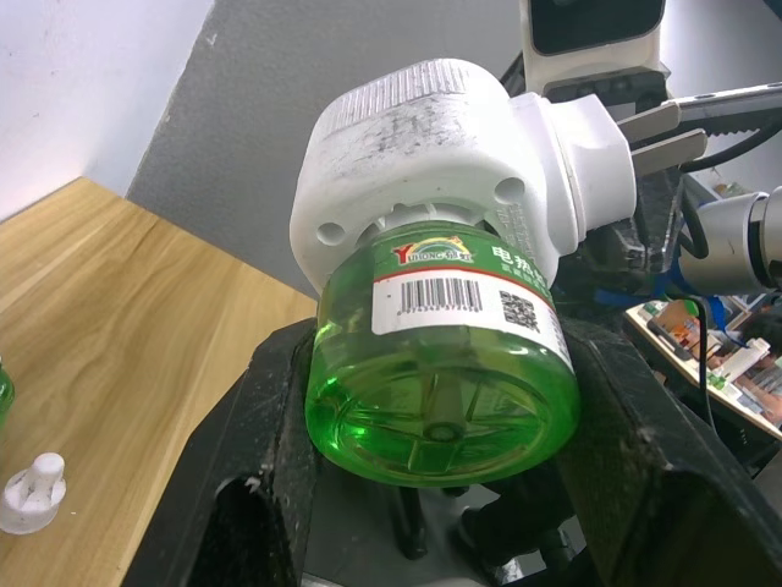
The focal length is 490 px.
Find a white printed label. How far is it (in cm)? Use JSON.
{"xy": [435, 296], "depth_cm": 6.7}
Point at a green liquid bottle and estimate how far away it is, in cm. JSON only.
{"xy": [444, 382], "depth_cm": 6.5}
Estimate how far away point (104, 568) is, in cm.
24.3
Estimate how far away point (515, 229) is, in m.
0.095
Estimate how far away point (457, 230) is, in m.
0.077
